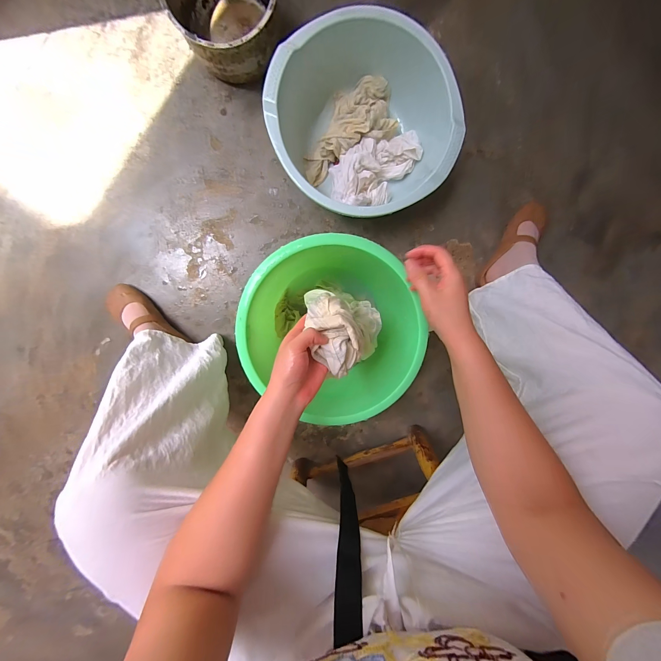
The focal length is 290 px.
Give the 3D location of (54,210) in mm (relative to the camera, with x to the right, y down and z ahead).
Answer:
(-648, -283, 677)

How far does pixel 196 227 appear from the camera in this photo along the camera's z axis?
0.698m

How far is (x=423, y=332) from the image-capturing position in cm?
47.0

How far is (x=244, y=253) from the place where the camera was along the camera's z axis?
2.345ft

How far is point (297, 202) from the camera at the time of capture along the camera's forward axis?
703 mm

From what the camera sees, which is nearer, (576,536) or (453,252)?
(576,536)

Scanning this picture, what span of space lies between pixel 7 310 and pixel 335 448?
2.932 ft

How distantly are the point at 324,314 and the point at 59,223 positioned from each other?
0.741 meters

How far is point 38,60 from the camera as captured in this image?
0.638 m

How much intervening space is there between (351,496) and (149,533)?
275mm

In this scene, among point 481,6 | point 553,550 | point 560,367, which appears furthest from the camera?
point 481,6

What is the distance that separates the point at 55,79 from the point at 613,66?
126.2cm

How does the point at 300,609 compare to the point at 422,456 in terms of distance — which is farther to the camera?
the point at 422,456

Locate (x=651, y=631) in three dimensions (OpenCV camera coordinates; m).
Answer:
(0.202, 0.189, 0.181)

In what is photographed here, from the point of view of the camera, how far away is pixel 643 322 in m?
0.772

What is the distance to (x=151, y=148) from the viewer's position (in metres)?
0.667

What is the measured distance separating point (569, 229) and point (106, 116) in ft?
3.788

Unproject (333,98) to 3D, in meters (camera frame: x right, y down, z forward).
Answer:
(0.006, -0.520, 0.645)

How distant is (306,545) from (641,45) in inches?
47.45

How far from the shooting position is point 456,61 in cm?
66.1

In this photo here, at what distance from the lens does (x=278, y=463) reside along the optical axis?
34.6cm

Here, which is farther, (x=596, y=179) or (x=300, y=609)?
(x=596, y=179)

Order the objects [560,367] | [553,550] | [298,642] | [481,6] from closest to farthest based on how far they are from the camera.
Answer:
[553,550]
[298,642]
[560,367]
[481,6]
